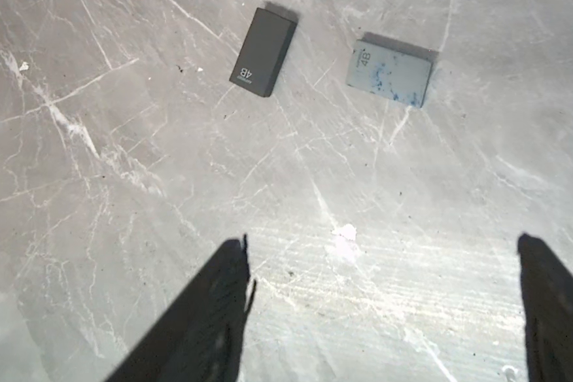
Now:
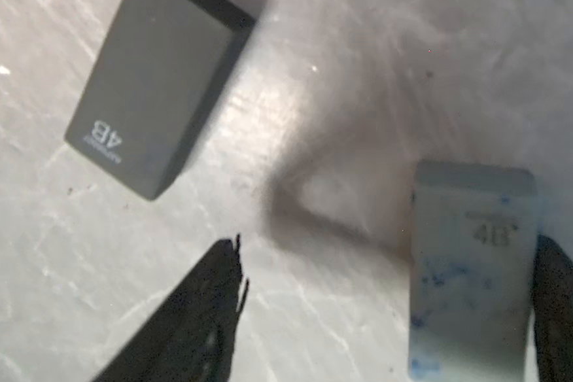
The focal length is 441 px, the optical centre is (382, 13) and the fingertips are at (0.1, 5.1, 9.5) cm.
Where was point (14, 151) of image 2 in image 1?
[201, 105]
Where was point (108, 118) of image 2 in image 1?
[246, 66]
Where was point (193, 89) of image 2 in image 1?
[277, 46]
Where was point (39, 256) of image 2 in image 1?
[208, 156]
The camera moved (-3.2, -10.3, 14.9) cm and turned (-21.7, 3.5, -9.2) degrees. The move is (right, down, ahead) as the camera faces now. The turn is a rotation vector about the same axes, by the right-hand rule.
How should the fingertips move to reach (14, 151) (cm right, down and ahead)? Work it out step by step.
Same point in image 1: (201, 105)
Lens distortion: small
Corrected for the turn = (201, 105) rotated by (21.7, -3.5, 9.2) degrees = (168, -97)
Parallax in y = -97 - 151 = -248 px
Pixels from centre = -97 - 13 = -110 px
Depth = (focal length * move down - pixels from centre * move ahead) / parallax = (441 * (-10.3) - (-110) * 14.9) / (-248) = (-4542.3 - (-1639)) / (-248) = -2903.3 / (-248) = 11.7 cm
Right of the camera ~ -9.8 cm
Down from the camera ~ 3.4 cm
Offset = (right, down, depth) - fingertips = (-9.8, 3.4, 11.7) - (0.1, 5.1, 9.5) = (-9.9, -1.7, 2.2) cm
Between the fingers? no
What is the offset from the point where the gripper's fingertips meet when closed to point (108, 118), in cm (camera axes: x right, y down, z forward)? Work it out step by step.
Same point in image 1: (246, 66)
Lens distortion: small
Corrected for the turn = (246, 66) rotated by (21.7, -3.5, 9.2) degrees = (217, -131)
Parallax in y = -131 - 118 = -249 px
Pixels from centre = -131 - 13 = -144 px
Depth = (focal length * move down - pixels from centre * move ahead) / parallax = (441 * (-10.3) - (-144) * 14.9) / (-249) = (-4542.3 - (-2145.6)) / (-249) = -2396.7 / (-249) = 9.6 cm
Right of the camera ~ -6.0 cm
Down from the camera ~ 2.1 cm
Offset = (right, down, depth) - fingertips = (-6.0, 2.1, 9.6) - (0.1, 5.1, 9.5) = (-6.1, -3.0, 0.1) cm
Between the fingers? no
